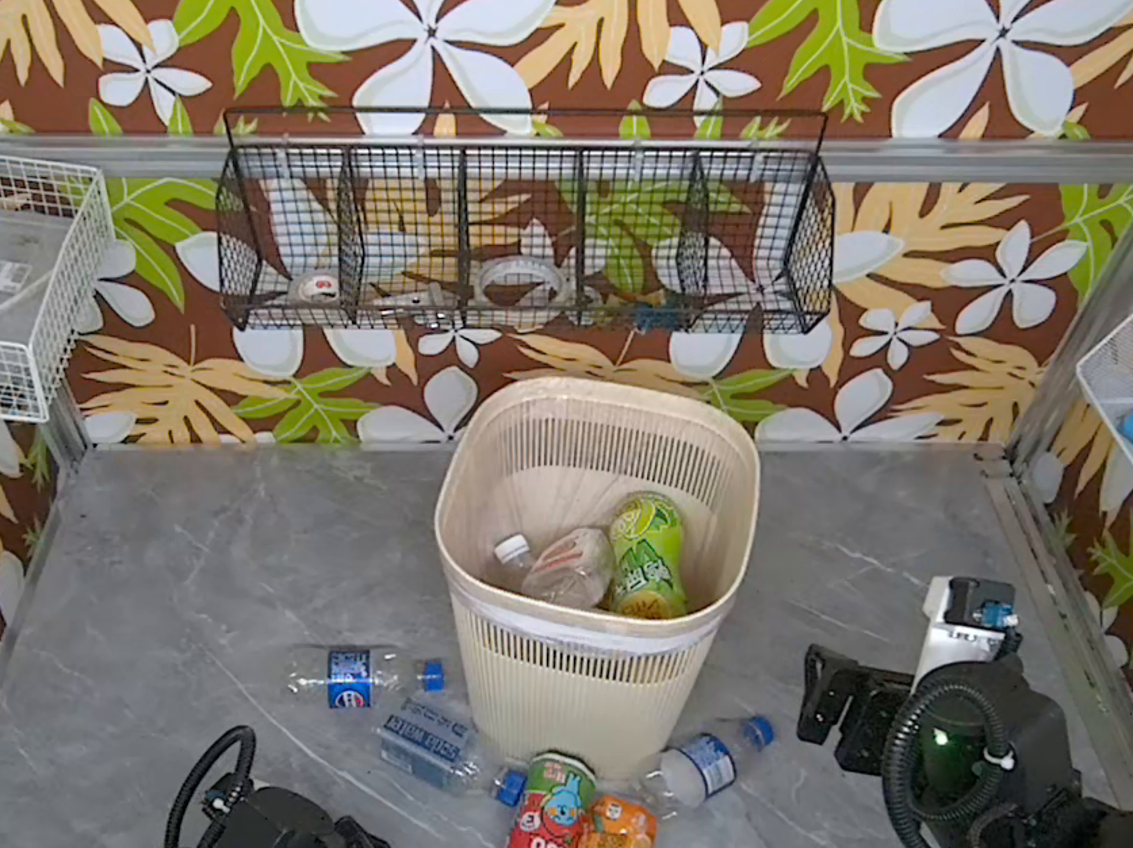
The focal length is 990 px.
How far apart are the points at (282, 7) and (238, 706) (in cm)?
64.9
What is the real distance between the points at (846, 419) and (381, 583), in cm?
61.4
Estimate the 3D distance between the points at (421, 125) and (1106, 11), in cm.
60.5
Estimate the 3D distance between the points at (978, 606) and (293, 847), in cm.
45.1
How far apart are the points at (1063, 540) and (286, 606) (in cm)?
91.9
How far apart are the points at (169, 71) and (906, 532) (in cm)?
91.3
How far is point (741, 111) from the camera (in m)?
0.921
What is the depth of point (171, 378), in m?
1.178
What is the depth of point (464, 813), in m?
0.936
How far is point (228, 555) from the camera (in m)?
1.130
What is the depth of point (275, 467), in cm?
121.5
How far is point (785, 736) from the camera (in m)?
0.983
